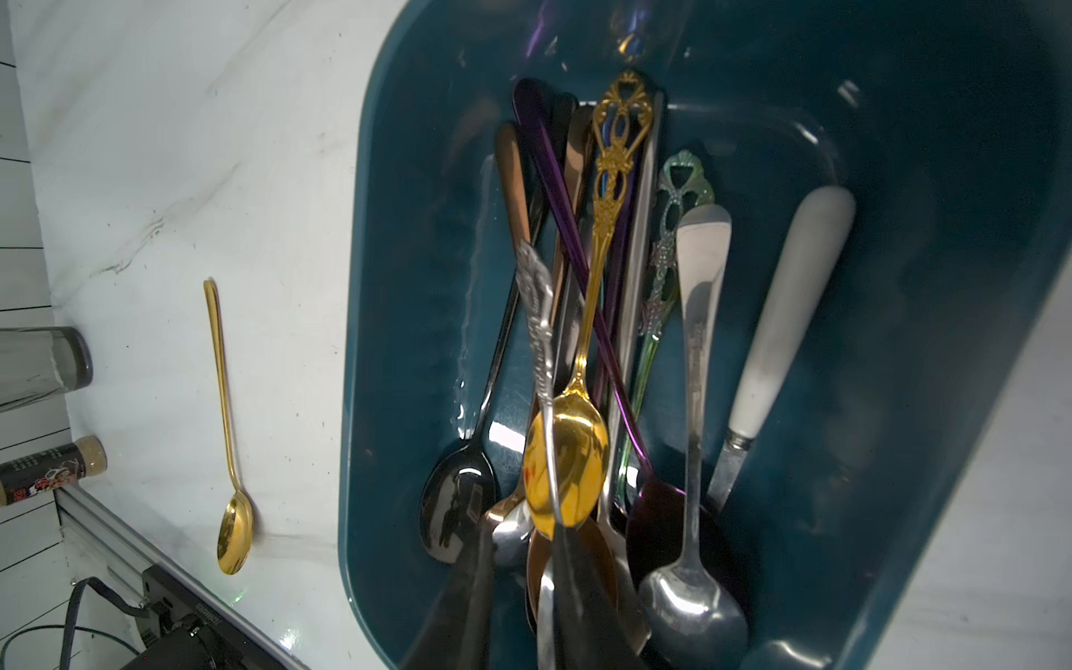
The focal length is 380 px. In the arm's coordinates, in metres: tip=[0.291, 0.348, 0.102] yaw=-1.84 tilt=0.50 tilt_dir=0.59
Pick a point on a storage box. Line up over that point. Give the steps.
Storage box: pixel (400, 278)
Spot straight below the gripper: (572, 465)
Offset right in the picture: about -0.066 m
Offset up in the picture: about 0.063 m
Picture right, in the arm's axes = (cos(yaw), sin(yaw)) = (cos(-1.84), sin(-1.84)) = (-0.266, -0.964)
Picture up, in the arm's axes = (-sin(yaw), cos(yaw)) = (0.964, -0.266)
Move = offset right * picture right + offset up * picture up = -0.066 * (-0.266, -0.964) + 0.063 * (0.964, -0.266) = (0.078, 0.047) m
Goal = tip + move = (0.291, 0.348) + (0.078, 0.047) = (0.369, 0.395) m
Distance to move = sqrt(0.078^2 + 0.047^2) = 0.091 m
Lined up before moving (within 0.02 m)? 0.091 >= 0.02, so no
